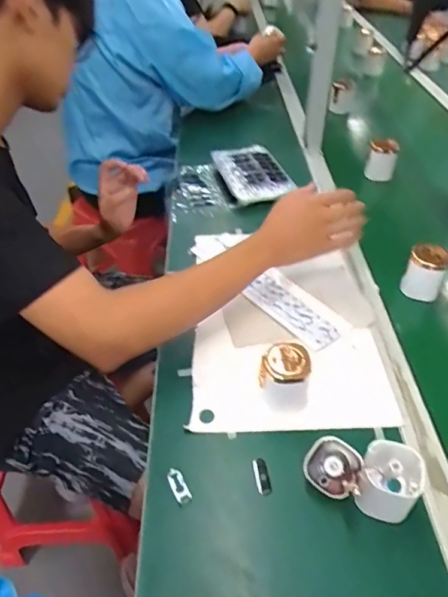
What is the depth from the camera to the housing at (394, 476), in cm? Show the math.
Opposite edges: (403, 444), (381, 521)
Physical size across the line of sight ~ 8.2 cm
Size in pixels = sqrt((403 - 381)**2 + (521 - 444)**2) = 80 px
Focal length ~ 460 px
Distance = focal length * physical size / size in pixels = 460 * 8.2 / 80 = 47.1 cm
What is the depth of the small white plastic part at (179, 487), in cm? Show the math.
Opposite edges: (170, 468), (186, 503)
Physical size across the line of sight ~ 4.2 cm
Size in pixels = sqrt((186 - 170)**2 + (503 - 468)**2) = 38 px
Distance = focal length * physical size / size in pixels = 460 * 4.2 / 38 = 50.8 cm
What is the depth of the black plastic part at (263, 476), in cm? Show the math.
Opposite edges: (258, 458), (266, 495)
Physical size across the line of sight ~ 4.3 cm
Size in pixels = sqrt((266 - 258)**2 + (495 - 458)**2) = 38 px
Distance = focal length * physical size / size in pixels = 460 * 4.3 / 38 = 52.1 cm
